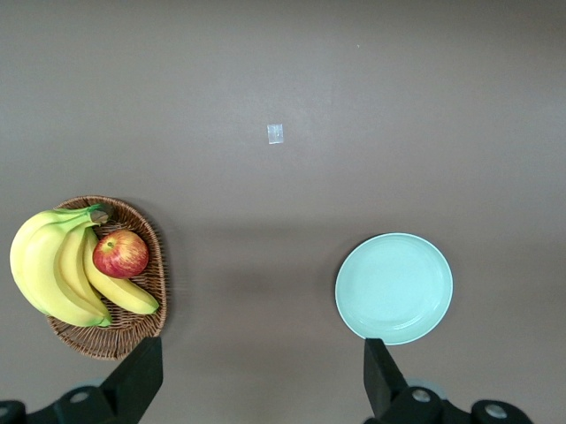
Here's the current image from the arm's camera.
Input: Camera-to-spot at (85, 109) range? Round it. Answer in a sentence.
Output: It's 54 centimetres away.
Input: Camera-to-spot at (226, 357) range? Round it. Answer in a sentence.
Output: It's 61 centimetres away.
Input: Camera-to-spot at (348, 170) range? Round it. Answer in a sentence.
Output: It's 56 centimetres away.
